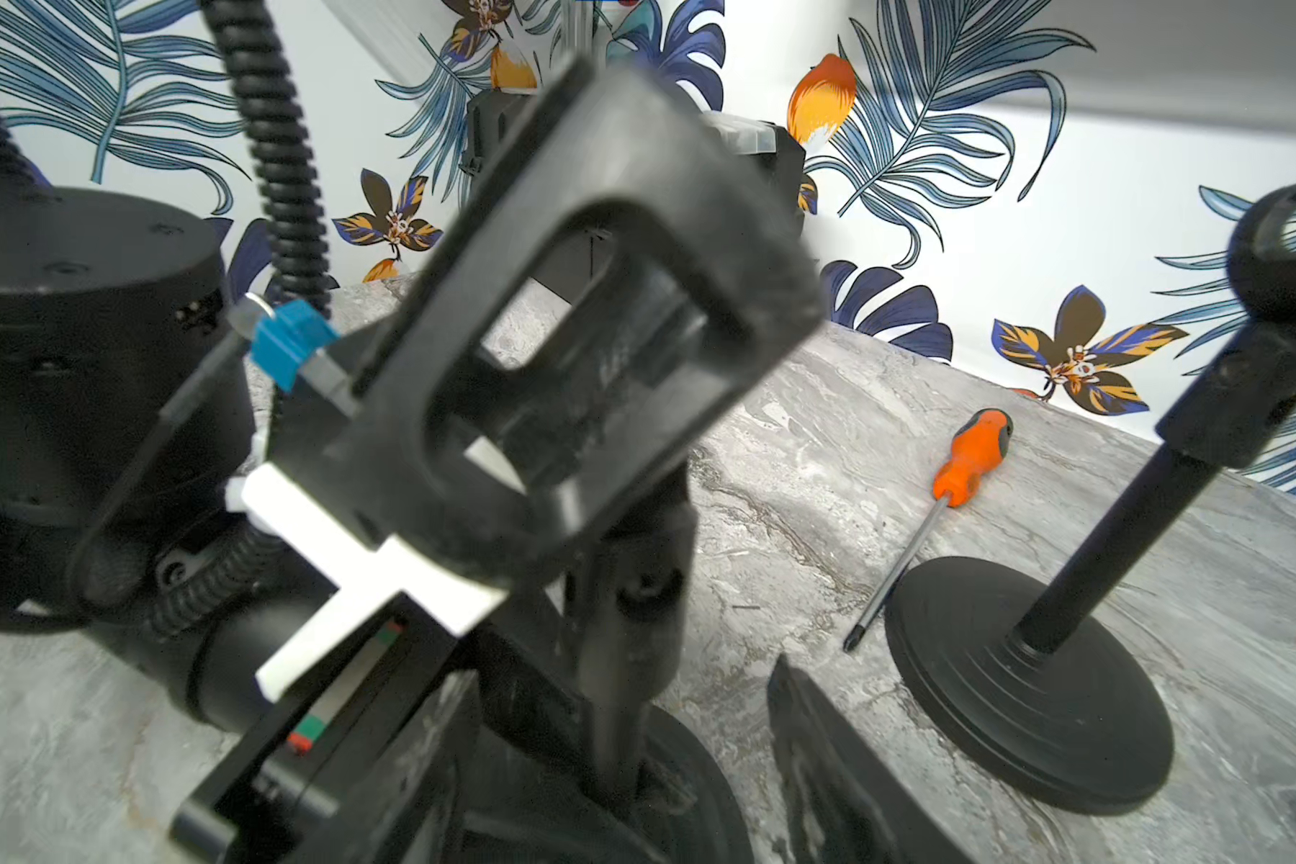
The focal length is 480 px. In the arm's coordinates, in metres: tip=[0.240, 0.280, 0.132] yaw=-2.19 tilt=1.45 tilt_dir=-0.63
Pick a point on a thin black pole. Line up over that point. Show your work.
Thin black pole: at (1173, 478)
Spot straight below the gripper: (634, 699)
Gap right in the image ≈ 0.193 m
Gap up in the image ≈ 0.085 m
Image right, in the arm's axes = (cos(yaw), sin(yaw)) = (cos(-2.19), sin(-2.19)) = (-0.580, -0.814)
Image up, in the arm's axes = (-sin(yaw), cos(yaw)) = (0.814, -0.580)
Move = gap right × image right + gap up × image up = 0.193 × (-0.580, -0.814) + 0.085 × (0.814, -0.580) = (-0.043, -0.206) m
Goal = tip + move = (0.240, 0.280) + (-0.043, -0.206) = (0.197, 0.074) m
Length of the move = √((-0.043)² + (-0.206)²) = 0.210 m
Already lined up (within 0.02 m)? 0.210 ≥ 0.02, so no
